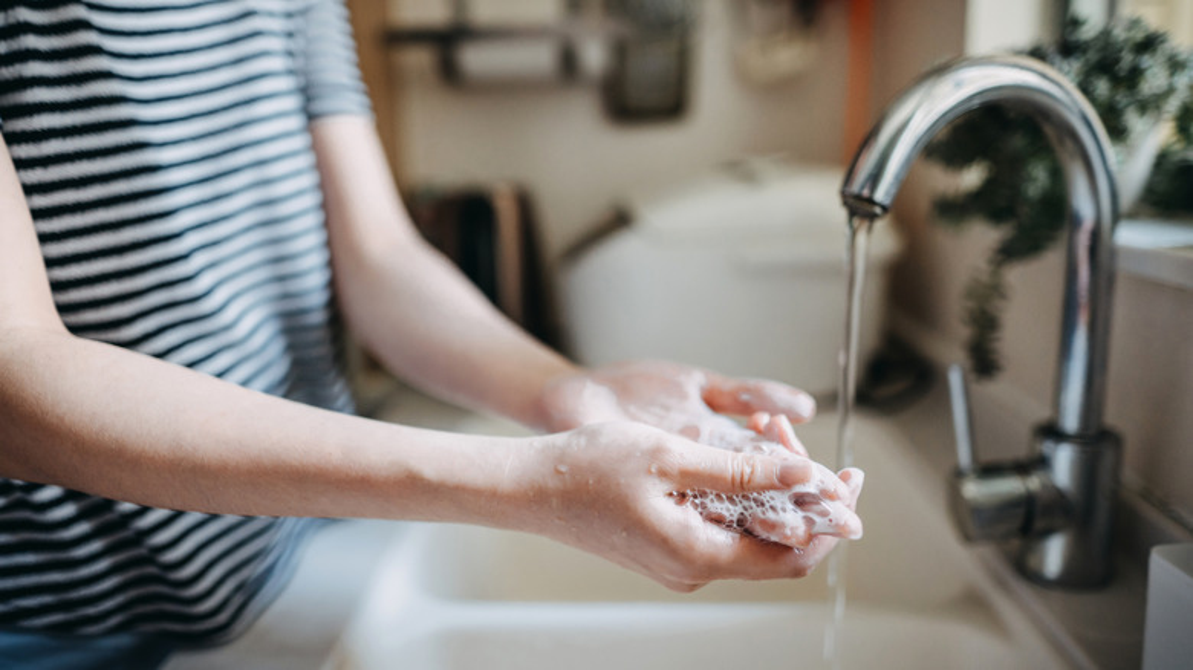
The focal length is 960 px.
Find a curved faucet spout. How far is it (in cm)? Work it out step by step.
Pixel: (1080, 185)
Edges: (939, 69), (1098, 427)
Size in the image = √((1098 - 939)² + (427 - 69)²) = 392 px
Actual size ≈ 20.7 cm
Distance from the camera = focal length × actual size / size in the image = 960 × 20.7 / 392 = 50.7 cm
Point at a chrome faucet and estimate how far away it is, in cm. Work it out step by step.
Pixel: (1075, 429)
Edges: (984, 61), (1075, 585)
Size in the image = √((1075 - 984)² + (585 - 61)²) = 532 px
Actual size ≈ 30.3 cm
Distance from the camera = focal length × actual size / size in the image = 960 × 30.3 / 532 = 54.7 cm
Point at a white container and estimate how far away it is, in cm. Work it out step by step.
Pixel: (730, 279)
Edges: (562, 297), (892, 257)
Size in the image = √((892 - 562)² + (297 - 257)²) = 332 px
Actual size ≈ 31.3 cm
Distance from the camera = focal length × actual size / size in the image = 960 × 31.3 / 332 = 90.5 cm
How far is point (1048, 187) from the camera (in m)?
0.614
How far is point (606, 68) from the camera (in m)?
1.159
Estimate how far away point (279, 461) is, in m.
0.430
